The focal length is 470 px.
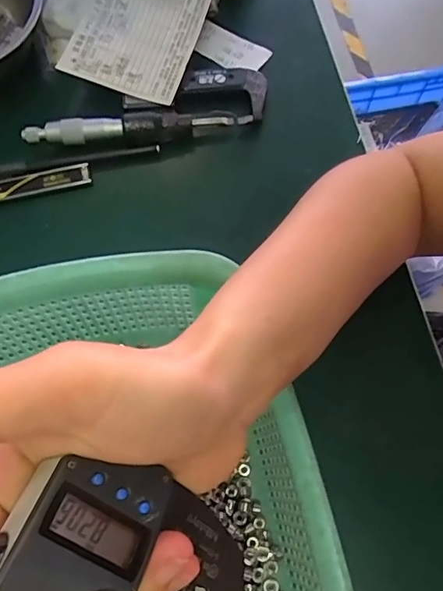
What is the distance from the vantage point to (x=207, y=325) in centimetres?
17.2

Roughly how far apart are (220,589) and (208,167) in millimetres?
300

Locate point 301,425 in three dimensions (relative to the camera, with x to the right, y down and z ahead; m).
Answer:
(0.039, 0.064, 0.229)

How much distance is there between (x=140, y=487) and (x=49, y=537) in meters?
0.03

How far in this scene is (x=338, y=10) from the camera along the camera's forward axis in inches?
52.56

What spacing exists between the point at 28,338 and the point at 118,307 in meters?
0.06

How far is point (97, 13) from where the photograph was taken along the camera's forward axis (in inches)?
14.57

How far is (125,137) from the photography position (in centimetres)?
35.3

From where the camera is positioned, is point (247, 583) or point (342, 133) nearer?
point (247, 583)

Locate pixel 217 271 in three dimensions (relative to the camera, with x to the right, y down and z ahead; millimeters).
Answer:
(-2, -13, 256)

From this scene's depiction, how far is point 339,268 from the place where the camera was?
226 mm

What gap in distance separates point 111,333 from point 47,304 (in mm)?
53

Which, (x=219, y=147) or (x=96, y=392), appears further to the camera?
(x=219, y=147)

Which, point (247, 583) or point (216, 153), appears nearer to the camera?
point (247, 583)

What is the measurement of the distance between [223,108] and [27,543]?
33.0 centimetres

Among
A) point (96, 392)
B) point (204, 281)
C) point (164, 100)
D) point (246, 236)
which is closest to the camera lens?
point (96, 392)

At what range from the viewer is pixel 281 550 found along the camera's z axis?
10.38 inches

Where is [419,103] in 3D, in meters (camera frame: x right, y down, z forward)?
(0.341, -0.331, 0.832)

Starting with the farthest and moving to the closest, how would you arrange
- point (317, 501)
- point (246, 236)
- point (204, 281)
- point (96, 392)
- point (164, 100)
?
point (246, 236)
point (164, 100)
point (204, 281)
point (317, 501)
point (96, 392)

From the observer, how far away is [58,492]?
0.13m

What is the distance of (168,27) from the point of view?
1.213 feet

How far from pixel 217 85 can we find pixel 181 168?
0.07m

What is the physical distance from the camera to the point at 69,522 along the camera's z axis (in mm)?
135
